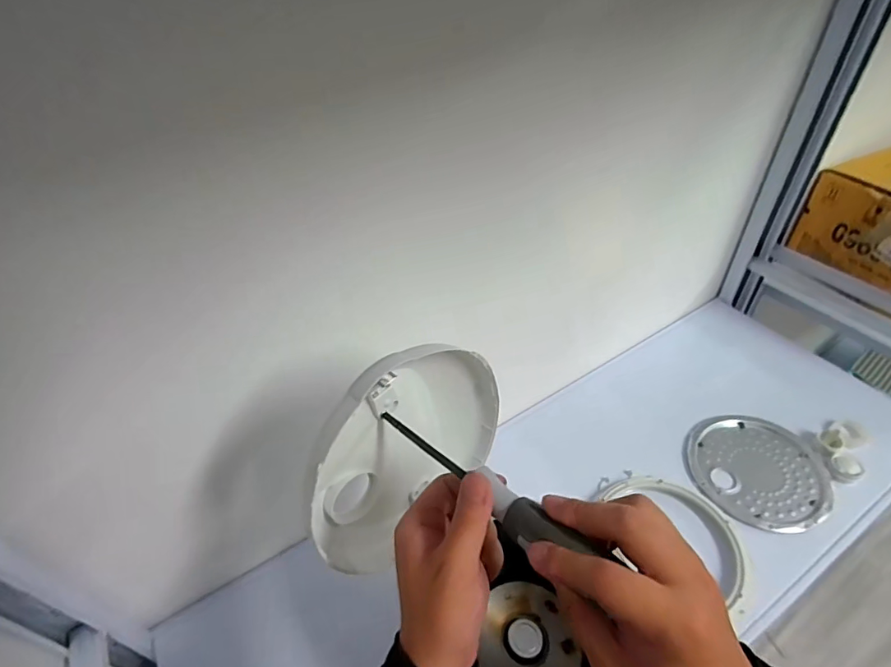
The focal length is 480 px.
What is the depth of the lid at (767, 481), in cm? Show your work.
Edges: (687, 435), (830, 512)
Real size: about 23.9 cm
Size in pixels = sqrt((830 - 687)^2 + (512 - 435)^2) = 162 px
Distance = focal length * real size / size in pixels = 480 * 23.9 / 162 = 70.8 cm
